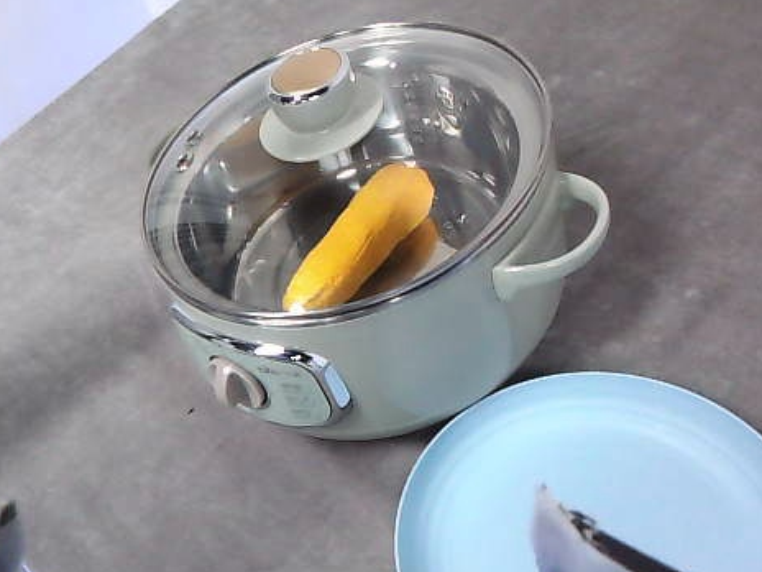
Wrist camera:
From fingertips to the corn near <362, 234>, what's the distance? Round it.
about 0.35 m
